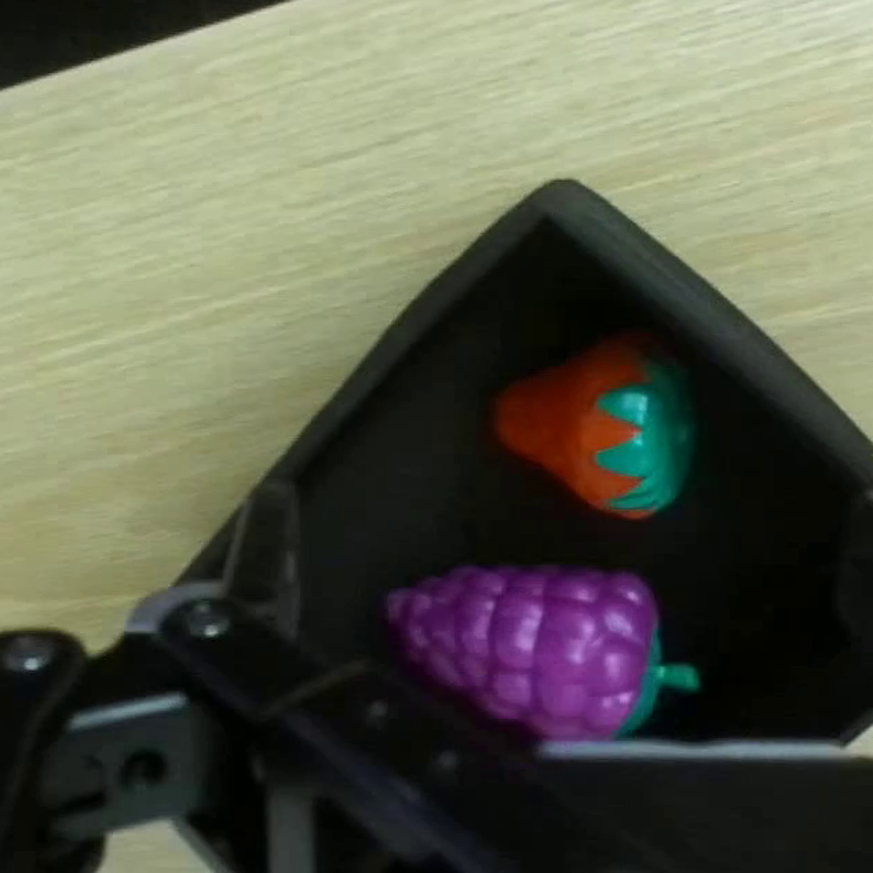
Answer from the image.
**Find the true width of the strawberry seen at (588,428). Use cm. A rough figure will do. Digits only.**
4

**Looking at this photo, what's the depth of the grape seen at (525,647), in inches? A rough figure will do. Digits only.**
10

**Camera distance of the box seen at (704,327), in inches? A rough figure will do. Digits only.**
9

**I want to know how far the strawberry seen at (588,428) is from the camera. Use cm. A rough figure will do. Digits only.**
25

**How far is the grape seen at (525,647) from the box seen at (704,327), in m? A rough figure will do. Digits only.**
0.09

